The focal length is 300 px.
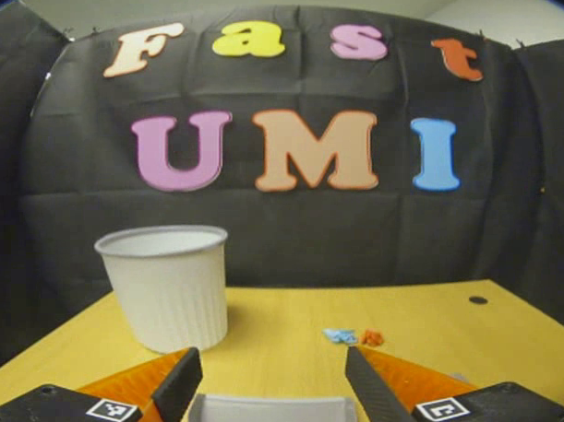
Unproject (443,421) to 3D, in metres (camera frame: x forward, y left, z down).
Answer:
(0.054, -0.048, 0.067)

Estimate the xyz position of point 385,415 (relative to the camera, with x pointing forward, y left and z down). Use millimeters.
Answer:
(77, -39, 82)

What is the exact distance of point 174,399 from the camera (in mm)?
94

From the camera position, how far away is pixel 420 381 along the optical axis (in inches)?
3.51

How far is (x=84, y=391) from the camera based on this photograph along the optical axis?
73 millimetres

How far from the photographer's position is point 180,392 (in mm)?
102

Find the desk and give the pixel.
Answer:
(277,316)

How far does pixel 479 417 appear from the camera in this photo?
0.050 m

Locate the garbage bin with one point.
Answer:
(163, 285)

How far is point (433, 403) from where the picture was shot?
66 mm

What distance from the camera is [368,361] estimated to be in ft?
0.375

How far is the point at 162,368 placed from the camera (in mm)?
108
